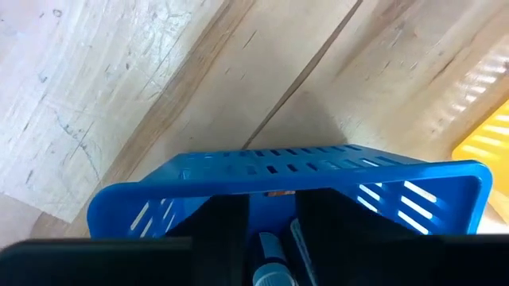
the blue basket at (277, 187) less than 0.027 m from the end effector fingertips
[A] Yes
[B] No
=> [B] No
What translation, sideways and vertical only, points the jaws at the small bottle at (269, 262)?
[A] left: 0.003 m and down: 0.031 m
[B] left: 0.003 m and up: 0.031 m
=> [A] left: 0.003 m and down: 0.031 m
